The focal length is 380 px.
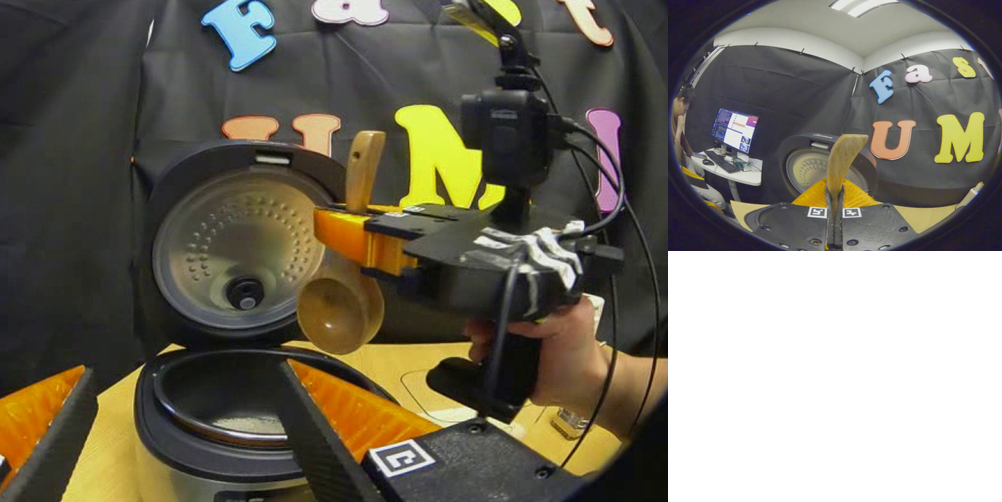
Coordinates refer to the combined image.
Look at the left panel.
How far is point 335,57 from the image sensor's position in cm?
84.1

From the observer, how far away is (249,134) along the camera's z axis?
34.30 inches

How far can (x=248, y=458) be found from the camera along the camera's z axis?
0.205 m

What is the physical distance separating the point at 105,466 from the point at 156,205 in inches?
13.18

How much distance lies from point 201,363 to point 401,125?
29.02 inches

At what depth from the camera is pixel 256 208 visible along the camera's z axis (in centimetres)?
31.5

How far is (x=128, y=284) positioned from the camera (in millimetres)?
878

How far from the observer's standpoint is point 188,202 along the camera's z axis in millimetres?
278

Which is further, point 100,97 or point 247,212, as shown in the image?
point 100,97

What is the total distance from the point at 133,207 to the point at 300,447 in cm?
95.1

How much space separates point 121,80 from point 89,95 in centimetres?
13.3

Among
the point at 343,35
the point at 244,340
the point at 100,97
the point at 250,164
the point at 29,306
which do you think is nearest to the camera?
the point at 250,164

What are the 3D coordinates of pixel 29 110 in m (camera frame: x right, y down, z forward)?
(-0.641, -0.354, 0.533)

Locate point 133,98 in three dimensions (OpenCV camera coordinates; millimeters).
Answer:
(-534, -494, 827)

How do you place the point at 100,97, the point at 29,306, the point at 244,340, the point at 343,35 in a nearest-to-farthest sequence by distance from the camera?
the point at 244,340, the point at 29,306, the point at 100,97, the point at 343,35

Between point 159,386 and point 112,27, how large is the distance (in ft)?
3.431

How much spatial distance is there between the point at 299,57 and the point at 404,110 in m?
0.325

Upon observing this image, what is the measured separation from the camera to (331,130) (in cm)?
86.2

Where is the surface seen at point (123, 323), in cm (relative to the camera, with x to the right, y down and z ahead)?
(-56.0, 24.7, 86.9)

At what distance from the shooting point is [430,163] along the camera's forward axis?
0.828 metres

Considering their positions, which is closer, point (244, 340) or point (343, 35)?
point (244, 340)

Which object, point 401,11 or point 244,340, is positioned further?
point 401,11

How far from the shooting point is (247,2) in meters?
0.833
